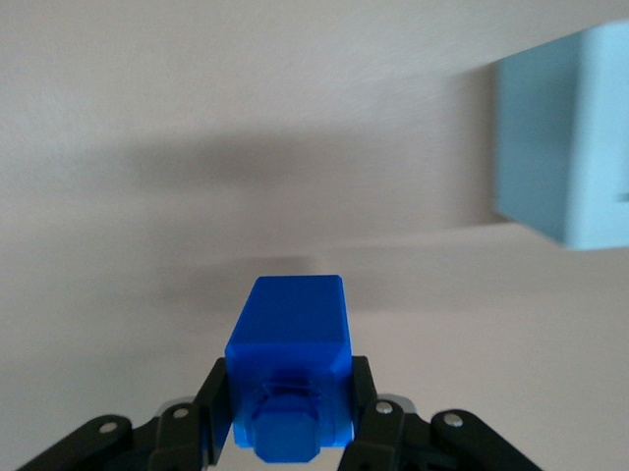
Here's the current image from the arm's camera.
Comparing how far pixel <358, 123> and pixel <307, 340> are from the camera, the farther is pixel <358, 123>.
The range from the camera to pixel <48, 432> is 30.5 cm.
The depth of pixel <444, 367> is 28.3 cm.
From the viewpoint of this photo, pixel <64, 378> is 28.9 cm away.
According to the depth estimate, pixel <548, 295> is 26.4 cm from the camera.
